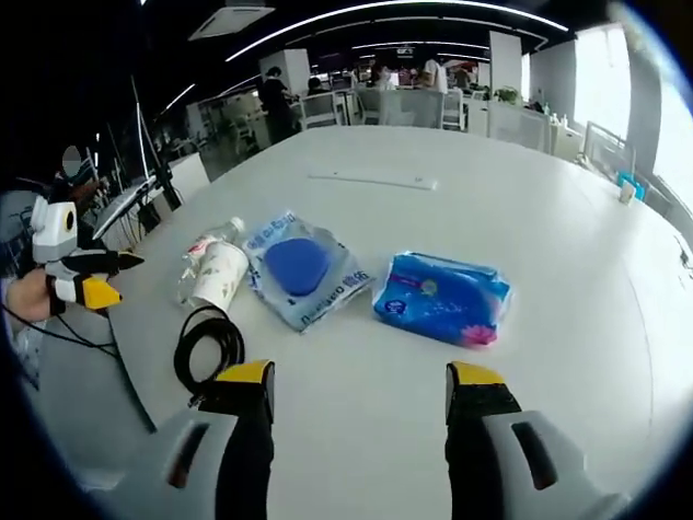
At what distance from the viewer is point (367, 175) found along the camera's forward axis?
1.632ft

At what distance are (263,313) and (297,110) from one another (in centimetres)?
358.8

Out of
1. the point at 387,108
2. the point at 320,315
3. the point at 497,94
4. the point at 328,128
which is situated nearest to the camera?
the point at 320,315

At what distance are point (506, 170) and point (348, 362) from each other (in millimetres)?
601

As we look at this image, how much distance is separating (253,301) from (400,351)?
0.621 ft

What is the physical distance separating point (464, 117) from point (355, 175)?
271.4 cm

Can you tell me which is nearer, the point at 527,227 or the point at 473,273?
the point at 473,273

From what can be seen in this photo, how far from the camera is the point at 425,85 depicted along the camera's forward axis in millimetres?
1824

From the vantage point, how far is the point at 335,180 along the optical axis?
1.653ft

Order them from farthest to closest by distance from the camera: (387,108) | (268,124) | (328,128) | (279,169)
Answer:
1. (268,124)
2. (387,108)
3. (328,128)
4. (279,169)

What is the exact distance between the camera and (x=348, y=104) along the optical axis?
3.120 meters

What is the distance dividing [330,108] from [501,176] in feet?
8.685

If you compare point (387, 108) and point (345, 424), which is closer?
point (345, 424)

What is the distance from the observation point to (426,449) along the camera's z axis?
13.2cm

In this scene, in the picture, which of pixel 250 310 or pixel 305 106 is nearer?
pixel 250 310

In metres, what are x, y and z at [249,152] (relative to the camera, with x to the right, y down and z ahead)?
(-1.861, -2.029, 3.752)

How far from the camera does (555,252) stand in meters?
0.251

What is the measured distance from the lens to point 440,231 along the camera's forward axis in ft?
1.059

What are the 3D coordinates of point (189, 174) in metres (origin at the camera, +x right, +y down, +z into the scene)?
(-1.404, -0.763, 1.606)

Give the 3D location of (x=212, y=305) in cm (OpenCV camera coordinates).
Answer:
(-16.2, 5.5, 24.2)

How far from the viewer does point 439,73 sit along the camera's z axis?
1635mm

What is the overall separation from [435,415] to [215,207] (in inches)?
24.71

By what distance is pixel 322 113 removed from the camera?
244.8cm
